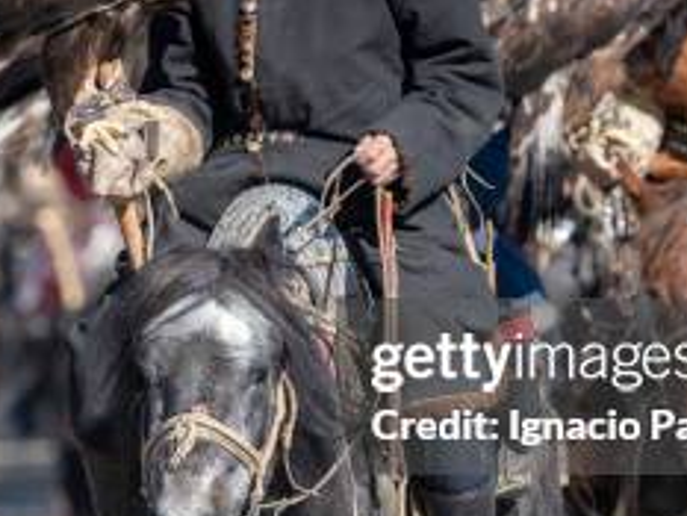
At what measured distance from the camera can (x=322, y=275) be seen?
1649 cm

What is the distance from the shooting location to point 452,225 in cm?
1734

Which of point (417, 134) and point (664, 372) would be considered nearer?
point (417, 134)

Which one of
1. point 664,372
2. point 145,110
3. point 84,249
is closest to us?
point 145,110

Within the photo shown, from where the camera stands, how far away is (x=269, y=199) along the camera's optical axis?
16.6 meters

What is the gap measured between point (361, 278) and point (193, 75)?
67 cm

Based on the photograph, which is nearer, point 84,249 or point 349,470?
point 349,470

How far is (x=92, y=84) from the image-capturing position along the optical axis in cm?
1671

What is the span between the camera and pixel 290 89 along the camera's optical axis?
1691 cm

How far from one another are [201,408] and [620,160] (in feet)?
19.1

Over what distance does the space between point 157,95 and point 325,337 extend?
0.98 m

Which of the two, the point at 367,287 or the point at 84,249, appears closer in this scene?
the point at 367,287

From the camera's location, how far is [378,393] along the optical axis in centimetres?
1662

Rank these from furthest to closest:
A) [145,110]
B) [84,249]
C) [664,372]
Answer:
[84,249], [664,372], [145,110]

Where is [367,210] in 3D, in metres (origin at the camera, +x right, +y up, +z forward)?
(0.05, 0.11, 16.93)

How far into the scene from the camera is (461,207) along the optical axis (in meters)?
17.6

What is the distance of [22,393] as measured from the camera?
1830 inches

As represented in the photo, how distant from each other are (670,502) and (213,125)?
3136mm

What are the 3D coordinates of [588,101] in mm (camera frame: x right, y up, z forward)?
(691, 441, 21268)

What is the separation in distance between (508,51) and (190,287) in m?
6.98

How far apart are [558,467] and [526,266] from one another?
28.0 inches

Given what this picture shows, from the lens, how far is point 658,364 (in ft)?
64.4

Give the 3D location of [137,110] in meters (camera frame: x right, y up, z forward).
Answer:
(-0.44, 0.32, 16.15)
